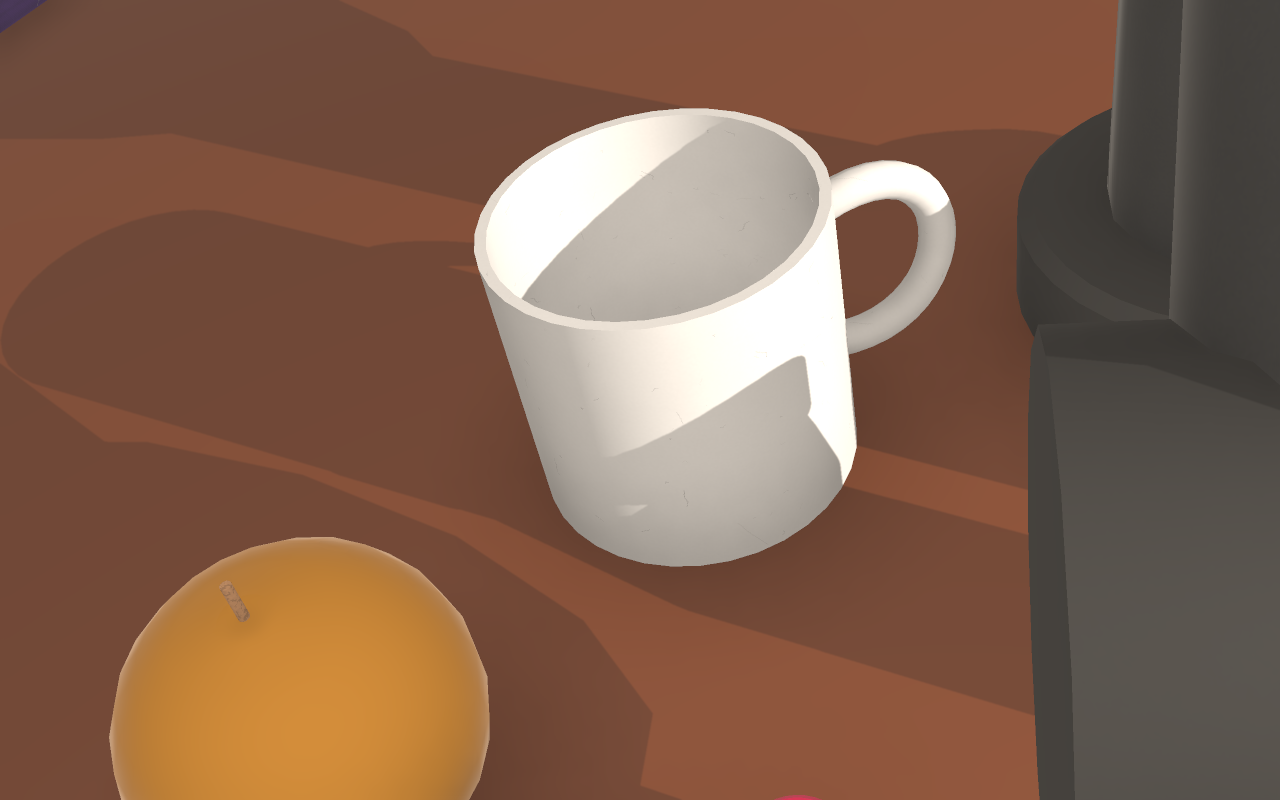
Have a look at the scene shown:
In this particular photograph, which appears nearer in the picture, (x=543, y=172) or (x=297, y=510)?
(x=543, y=172)

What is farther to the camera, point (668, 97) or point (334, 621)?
point (668, 97)

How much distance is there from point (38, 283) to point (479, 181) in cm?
16.8

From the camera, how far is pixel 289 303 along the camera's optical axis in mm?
488

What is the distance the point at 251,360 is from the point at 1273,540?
14.84 inches

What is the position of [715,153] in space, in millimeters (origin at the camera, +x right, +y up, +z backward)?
(20, 66, -381)

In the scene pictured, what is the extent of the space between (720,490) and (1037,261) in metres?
0.113

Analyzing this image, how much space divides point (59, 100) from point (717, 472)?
42.1 cm

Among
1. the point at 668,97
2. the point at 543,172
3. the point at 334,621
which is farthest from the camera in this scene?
the point at 668,97

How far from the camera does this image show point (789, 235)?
0.384m

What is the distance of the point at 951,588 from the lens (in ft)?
1.157

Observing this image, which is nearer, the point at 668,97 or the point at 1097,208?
the point at 1097,208

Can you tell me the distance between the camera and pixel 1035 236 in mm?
392

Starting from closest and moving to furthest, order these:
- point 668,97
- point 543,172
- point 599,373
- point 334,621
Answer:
1. point 334,621
2. point 599,373
3. point 543,172
4. point 668,97

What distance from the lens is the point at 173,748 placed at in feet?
0.907

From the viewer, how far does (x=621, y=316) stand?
419mm

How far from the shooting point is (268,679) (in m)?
0.277

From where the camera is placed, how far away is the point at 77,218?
55.3 cm

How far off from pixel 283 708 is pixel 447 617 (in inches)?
1.71

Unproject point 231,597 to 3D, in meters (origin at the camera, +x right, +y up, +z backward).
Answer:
(-0.081, -0.039, -0.281)

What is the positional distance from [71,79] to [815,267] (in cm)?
44.5

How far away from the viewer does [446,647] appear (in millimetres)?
298

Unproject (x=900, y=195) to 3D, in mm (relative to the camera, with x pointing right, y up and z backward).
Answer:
(67, 53, -364)
